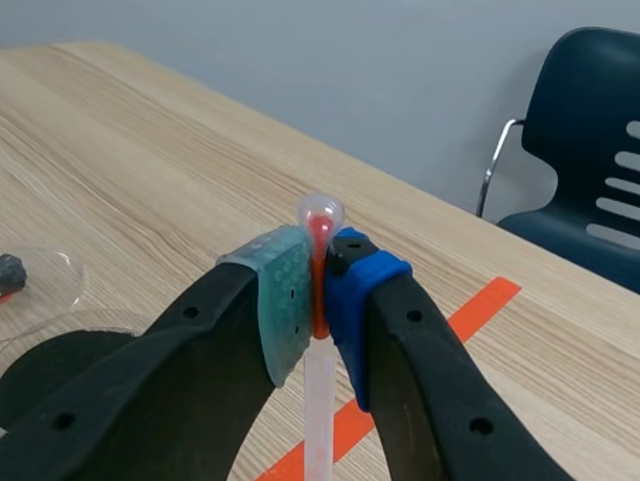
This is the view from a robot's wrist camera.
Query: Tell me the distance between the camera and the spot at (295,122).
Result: Approx. 1064 mm.
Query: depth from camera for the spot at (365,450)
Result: Approx. 271 mm.
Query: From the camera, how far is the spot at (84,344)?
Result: Approx. 316 mm.
